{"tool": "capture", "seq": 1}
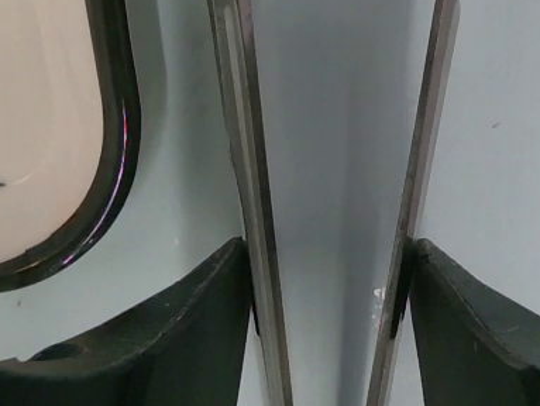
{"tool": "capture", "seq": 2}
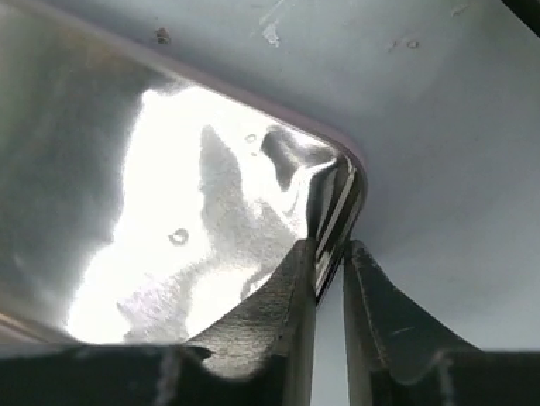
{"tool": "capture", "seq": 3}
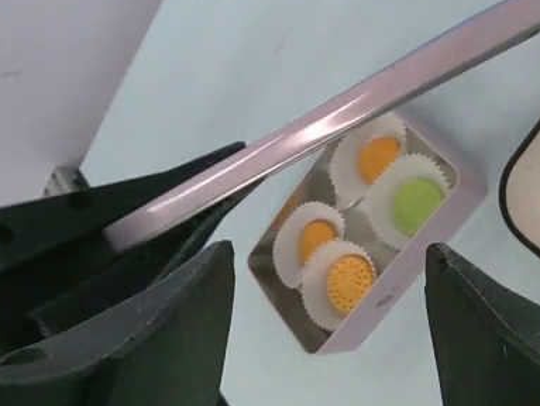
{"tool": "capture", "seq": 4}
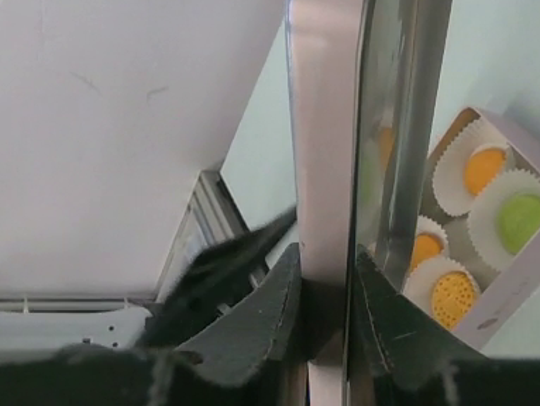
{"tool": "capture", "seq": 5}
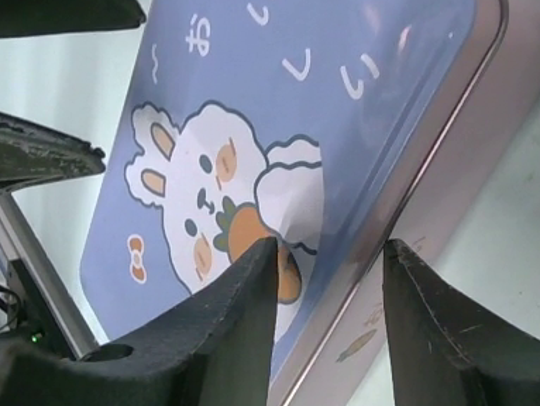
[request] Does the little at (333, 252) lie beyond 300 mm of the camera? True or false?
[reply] false
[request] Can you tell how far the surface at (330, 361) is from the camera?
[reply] 171 mm
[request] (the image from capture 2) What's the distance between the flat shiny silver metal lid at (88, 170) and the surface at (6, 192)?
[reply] 28 mm
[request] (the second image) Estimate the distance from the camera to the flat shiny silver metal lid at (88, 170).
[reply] 157 mm
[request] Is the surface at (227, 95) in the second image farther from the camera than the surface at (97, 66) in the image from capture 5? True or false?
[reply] false
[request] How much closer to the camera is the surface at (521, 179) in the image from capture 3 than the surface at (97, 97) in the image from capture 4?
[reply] 425 mm
